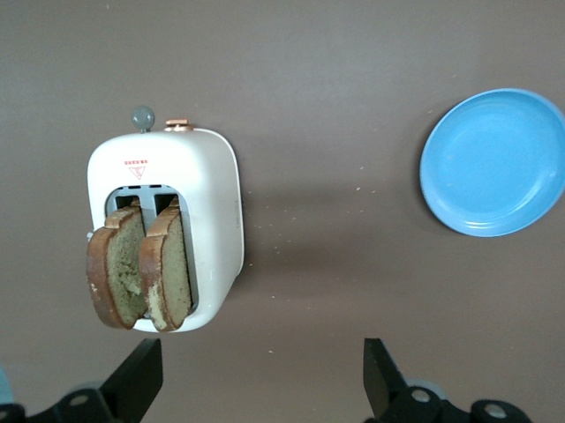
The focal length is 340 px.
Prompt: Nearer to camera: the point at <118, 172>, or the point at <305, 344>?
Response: the point at <118, 172>

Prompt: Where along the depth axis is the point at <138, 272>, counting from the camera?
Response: 13.5 inches

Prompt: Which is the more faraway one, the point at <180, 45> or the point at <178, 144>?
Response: the point at <180, 45>

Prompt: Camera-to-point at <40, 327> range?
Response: 22.9 inches

